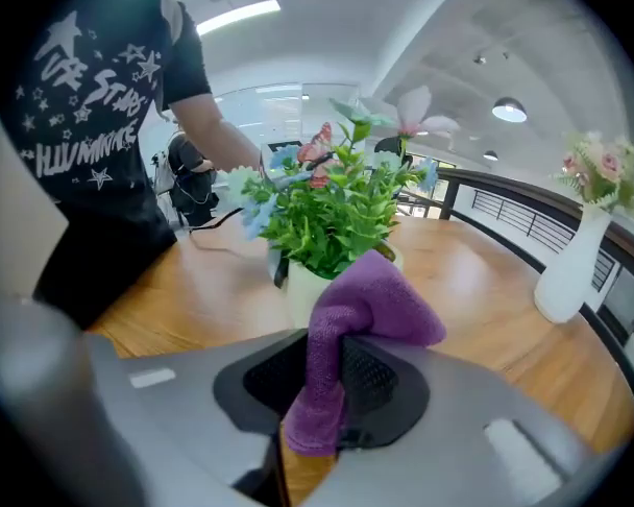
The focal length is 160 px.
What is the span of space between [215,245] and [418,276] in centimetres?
42.3

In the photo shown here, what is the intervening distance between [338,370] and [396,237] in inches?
13.55

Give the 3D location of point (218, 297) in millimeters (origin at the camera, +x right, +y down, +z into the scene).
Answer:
(-138, 62, 198)

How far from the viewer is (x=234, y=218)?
511 mm

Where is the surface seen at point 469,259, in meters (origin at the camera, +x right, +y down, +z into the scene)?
(0.339, 0.014, 0.263)

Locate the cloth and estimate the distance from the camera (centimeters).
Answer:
(359, 311), 9.7 centimeters

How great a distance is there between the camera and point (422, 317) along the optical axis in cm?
8.7

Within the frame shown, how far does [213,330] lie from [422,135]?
558.2 centimetres

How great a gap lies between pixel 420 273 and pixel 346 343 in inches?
8.44

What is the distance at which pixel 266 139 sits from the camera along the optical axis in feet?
7.950

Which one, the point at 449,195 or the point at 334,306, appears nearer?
the point at 334,306

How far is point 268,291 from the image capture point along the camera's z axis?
0.211 m

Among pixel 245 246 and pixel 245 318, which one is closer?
pixel 245 318

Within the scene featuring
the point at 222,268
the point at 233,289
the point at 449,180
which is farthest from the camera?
the point at 449,180

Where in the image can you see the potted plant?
(327, 222)

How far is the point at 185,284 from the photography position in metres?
0.219

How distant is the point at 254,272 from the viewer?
24.7 cm

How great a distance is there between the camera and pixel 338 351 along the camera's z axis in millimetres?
93

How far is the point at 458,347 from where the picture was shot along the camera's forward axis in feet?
0.386
